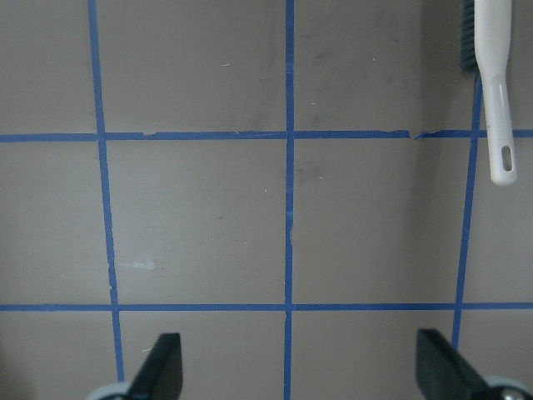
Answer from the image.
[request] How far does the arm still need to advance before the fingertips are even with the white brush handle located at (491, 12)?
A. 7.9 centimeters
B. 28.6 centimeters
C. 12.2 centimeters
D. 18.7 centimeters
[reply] B. 28.6 centimeters
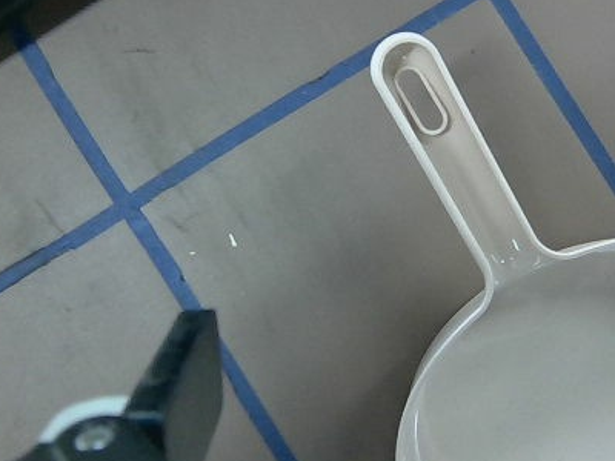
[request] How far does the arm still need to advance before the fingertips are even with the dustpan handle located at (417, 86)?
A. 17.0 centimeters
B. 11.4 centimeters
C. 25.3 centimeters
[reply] C. 25.3 centimeters
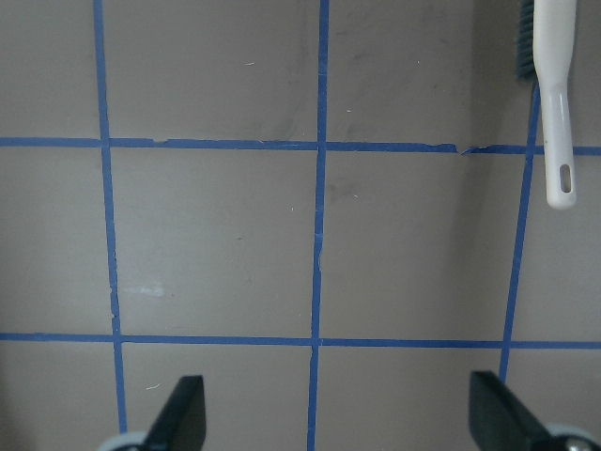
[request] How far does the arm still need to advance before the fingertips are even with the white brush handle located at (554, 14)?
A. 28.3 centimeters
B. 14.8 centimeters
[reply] A. 28.3 centimeters
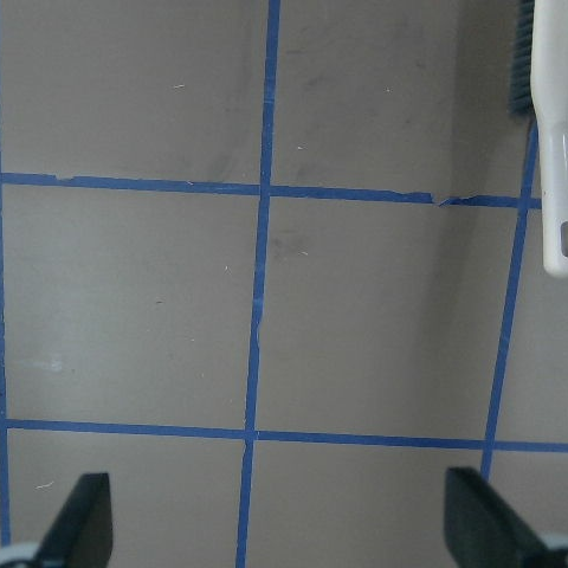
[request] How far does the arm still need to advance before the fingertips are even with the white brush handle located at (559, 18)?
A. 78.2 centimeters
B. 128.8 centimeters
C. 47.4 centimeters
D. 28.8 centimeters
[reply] D. 28.8 centimeters
